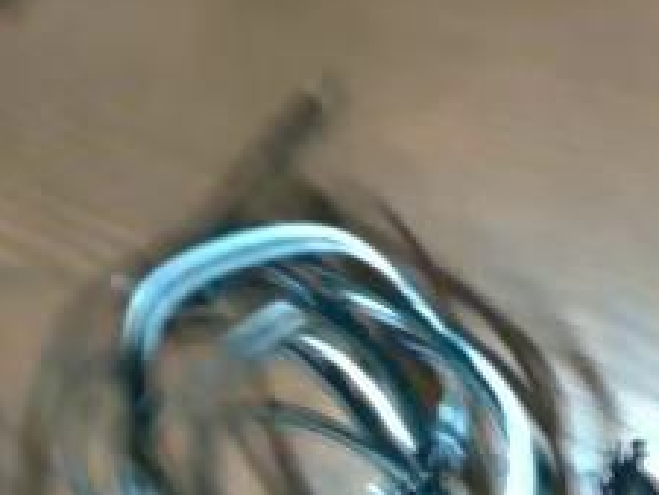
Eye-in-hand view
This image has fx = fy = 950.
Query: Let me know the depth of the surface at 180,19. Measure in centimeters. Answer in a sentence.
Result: The z-distance from the camera to the surface at 180,19 is 35.2 centimetres.
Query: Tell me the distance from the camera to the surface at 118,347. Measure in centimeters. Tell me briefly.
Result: The surface at 118,347 sits 35.5 centimetres from the camera.
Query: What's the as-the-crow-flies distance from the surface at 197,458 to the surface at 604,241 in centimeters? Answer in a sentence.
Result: The surface at 197,458 and the surface at 604,241 are 16.0 centimetres apart.
